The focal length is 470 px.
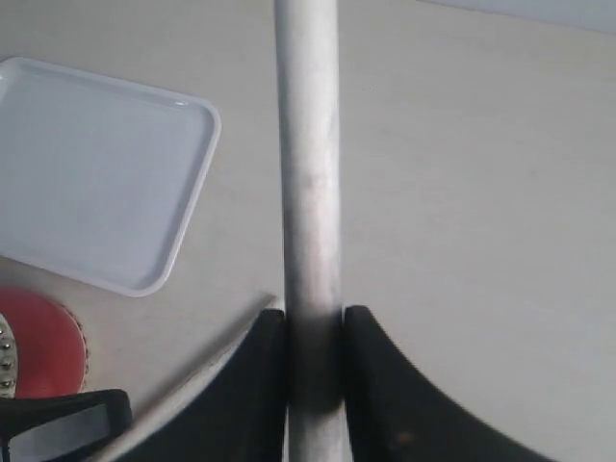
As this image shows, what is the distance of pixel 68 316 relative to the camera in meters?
0.434

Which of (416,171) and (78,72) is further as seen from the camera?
(78,72)

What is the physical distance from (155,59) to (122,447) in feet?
1.197

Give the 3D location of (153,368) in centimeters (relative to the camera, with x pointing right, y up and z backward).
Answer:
(-13.3, -13.6, -41.6)

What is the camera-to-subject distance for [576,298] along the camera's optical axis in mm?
381

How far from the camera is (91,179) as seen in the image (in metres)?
0.465

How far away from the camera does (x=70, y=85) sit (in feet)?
1.623

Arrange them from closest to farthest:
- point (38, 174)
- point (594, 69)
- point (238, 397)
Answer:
point (238, 397), point (594, 69), point (38, 174)

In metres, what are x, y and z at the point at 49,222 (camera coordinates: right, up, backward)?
(-0.247, -0.010, -0.461)

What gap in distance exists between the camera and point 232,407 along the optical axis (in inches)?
2.96

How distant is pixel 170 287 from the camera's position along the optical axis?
430 millimetres

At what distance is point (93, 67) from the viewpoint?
1.630ft

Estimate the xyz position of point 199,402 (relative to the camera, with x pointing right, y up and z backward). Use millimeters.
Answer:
(-17, -31, -77)

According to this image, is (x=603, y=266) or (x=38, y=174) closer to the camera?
(x=603, y=266)

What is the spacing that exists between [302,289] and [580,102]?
0.413m

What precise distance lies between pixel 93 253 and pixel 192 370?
145 millimetres

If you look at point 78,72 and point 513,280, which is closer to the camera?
point 513,280

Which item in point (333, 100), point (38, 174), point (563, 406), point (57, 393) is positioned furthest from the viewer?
point (38, 174)

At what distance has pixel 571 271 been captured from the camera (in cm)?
38.6

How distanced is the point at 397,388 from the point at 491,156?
0.377 meters

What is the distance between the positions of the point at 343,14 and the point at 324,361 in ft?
1.430

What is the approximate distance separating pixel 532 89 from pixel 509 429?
0.942 feet

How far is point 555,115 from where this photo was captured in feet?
1.376
